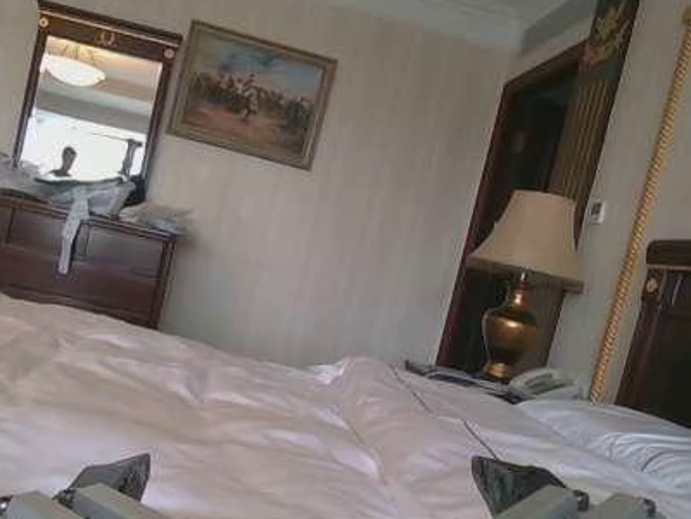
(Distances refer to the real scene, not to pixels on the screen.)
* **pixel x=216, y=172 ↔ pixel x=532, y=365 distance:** 1.97 m.
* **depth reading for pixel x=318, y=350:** 3.86 m.
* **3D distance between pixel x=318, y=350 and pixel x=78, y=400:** 2.96 m.
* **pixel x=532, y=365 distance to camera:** 2.74 m.
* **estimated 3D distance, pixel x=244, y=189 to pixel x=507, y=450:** 2.92 m.
